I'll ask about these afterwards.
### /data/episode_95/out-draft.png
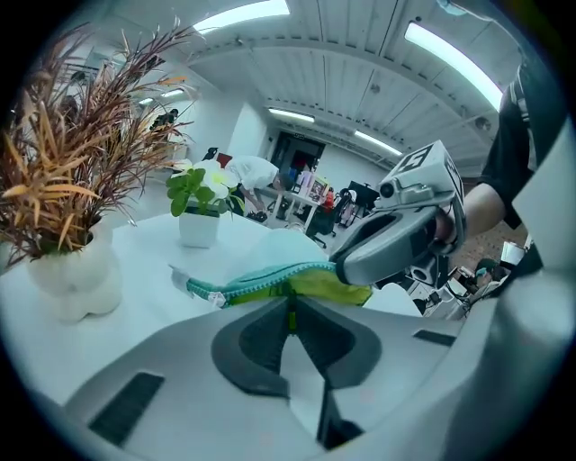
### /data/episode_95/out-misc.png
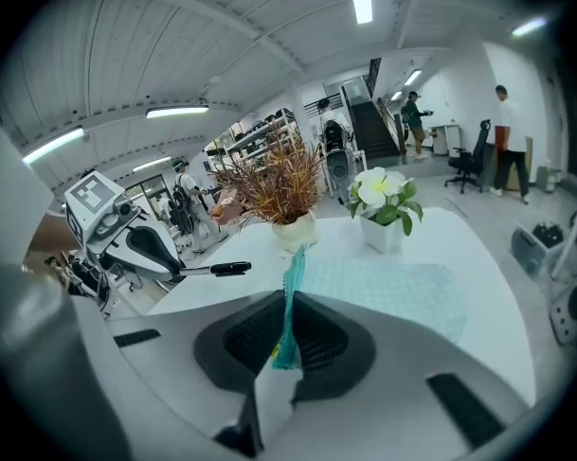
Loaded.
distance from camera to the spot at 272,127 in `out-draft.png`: 3.5 meters
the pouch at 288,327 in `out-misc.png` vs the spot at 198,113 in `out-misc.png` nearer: the pouch at 288,327 in `out-misc.png`
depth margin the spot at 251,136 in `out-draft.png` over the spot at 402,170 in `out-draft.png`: 2.9 meters
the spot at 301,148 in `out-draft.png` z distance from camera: 4.0 meters
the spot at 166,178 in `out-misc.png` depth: 4.2 meters
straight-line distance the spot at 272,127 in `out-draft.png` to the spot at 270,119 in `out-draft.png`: 0.3 meters
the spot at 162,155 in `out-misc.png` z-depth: 3.4 meters
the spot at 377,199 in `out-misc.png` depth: 0.2 meters
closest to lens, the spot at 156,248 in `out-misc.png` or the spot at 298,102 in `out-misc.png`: the spot at 156,248 in `out-misc.png`
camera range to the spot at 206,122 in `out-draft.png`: 2.4 meters
